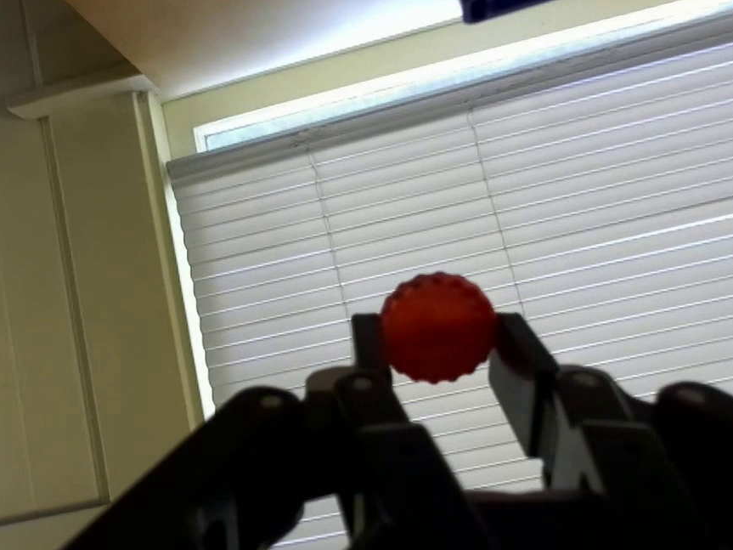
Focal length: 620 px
how far apart the spot at pixel (448, 395) and the red disc seen at (439, 318)
A rough figure will do. Don't use digits.
=> Five hundred ninety-five millimetres.
Now find how far the spot at pixel (304, 146) is from the spot at pixel (602, 172). A rough figure will do. Don't use digits.
=> Three hundred fifty-four millimetres.
When you look at this photo, can you tell me which of the two, the red disc seen at (439, 318) or the spot at pixel (575, 405), is positioned farther away from the camera that took it?
=> The red disc seen at (439, 318).
In this picture, how far from the camera is the spot at pixel (679, 253)? A rough figure will do. Don't use digits.
=> Seven hundred twenty-six millimetres.
distance from camera to the spot at pixel (347, 76)? A rough figure will do. Don't use digits.
=> Seven hundred ninety-seven millimetres.
What's the straight distance from the spot at pixel (553, 90) over to the spot at pixel (347, 76)? A rough figure will do. Don't use digits.
=> Two hundred fifty-one millimetres.
